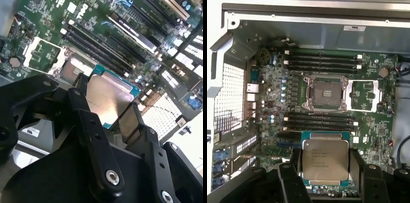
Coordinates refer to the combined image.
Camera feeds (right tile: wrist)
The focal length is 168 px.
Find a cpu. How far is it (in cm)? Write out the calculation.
Pixel: (326, 158)
Edges: (323, 185), (324, 132)
Size in pixels = sqrt((324 - 323)**2 + (185 - 132)**2) = 53 px
Actual size ~ 5.0 cm
Depth = focal length * actual size / size in pixels = 168 * 5.0 / 53 = 15.8 cm
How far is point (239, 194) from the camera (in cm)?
8.4
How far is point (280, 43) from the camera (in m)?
0.333
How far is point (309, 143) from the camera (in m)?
0.158
